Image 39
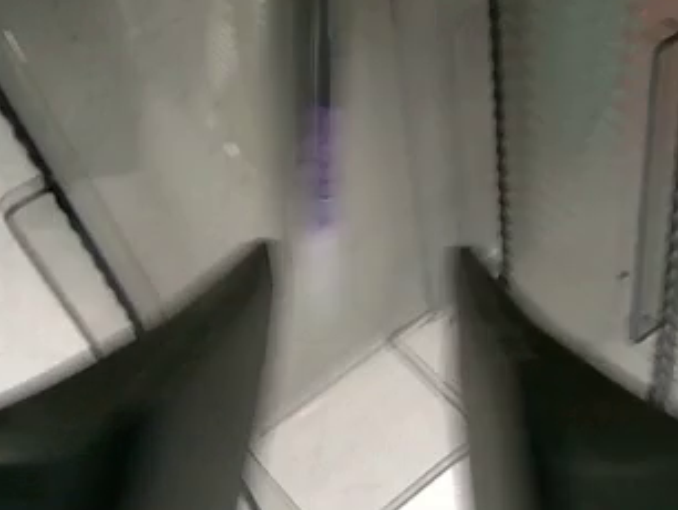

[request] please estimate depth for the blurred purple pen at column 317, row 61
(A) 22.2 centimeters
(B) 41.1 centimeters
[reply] A
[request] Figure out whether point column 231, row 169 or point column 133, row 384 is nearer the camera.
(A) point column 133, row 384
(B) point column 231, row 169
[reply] A
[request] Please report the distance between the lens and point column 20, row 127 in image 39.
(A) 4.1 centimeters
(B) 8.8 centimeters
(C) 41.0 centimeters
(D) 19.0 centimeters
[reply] D
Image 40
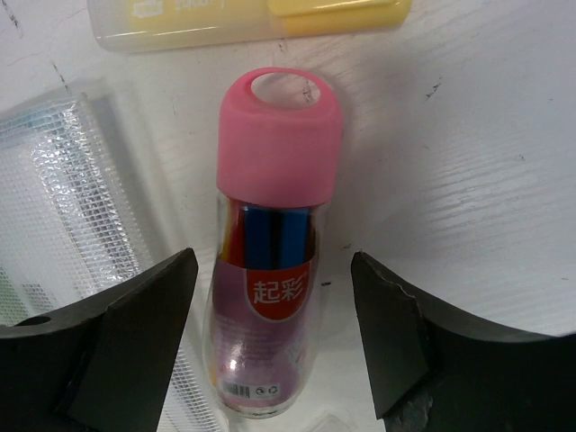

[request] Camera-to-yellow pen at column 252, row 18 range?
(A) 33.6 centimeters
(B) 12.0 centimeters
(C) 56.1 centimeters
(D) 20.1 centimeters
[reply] B
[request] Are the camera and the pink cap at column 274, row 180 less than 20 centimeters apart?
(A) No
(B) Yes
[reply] B
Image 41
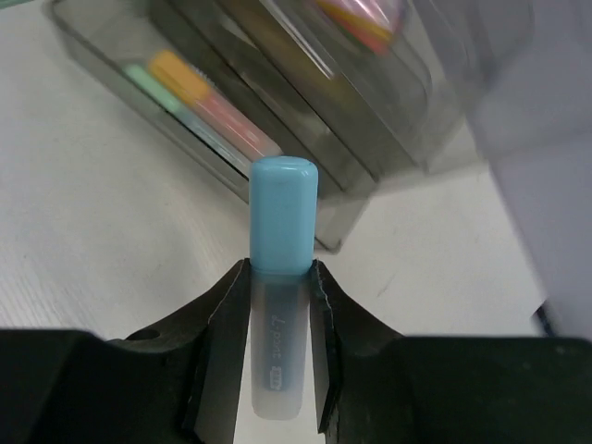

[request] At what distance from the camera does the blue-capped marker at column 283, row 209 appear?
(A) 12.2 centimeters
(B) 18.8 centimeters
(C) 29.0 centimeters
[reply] A
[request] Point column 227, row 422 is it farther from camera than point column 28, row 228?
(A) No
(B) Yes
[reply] A
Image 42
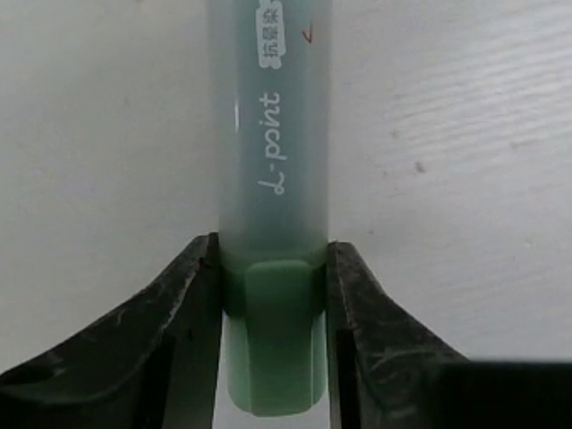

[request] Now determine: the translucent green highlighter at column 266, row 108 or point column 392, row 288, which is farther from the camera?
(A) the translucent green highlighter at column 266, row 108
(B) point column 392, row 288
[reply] B
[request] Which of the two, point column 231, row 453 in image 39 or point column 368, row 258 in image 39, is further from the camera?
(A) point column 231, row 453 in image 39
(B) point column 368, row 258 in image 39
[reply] B
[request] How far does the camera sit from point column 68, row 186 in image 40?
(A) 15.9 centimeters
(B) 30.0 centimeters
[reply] A
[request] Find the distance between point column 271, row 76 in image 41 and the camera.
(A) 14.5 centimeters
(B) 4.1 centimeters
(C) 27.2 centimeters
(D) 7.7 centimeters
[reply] C
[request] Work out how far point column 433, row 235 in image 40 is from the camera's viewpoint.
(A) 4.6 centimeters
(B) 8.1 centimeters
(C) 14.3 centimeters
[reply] C
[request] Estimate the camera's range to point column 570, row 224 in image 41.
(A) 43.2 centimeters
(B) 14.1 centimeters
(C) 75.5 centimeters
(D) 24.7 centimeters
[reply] A
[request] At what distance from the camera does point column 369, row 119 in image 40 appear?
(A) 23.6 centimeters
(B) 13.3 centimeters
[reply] B
